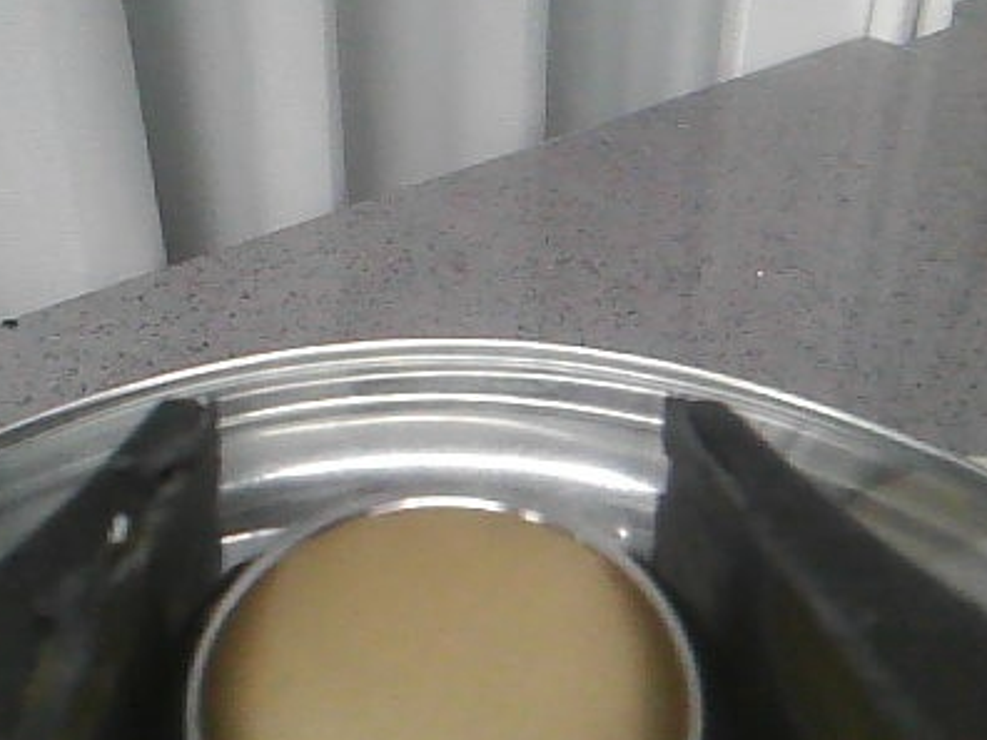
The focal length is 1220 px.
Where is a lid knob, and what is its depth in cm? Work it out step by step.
Pixel: (442, 678)
Edges: (188, 672), (699, 672)
Apparent size = 699 - 188 = 511 px
Actual size: about 3.7 cm
Distance = focal length * actual size / apparent size = 1220 * 3.7 / 511 = 8.8 cm
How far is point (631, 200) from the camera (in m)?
0.578
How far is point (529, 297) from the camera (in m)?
0.503
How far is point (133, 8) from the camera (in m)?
0.521
